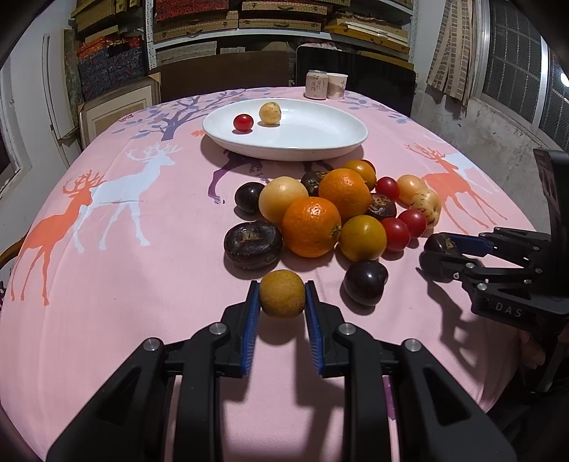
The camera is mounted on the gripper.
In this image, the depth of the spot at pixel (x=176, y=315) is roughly 13.0 cm.
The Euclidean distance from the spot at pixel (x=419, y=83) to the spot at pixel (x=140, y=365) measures 208.4 cm.
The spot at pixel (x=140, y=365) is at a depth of 5.2 cm.
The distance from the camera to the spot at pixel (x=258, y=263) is 15.0 cm.
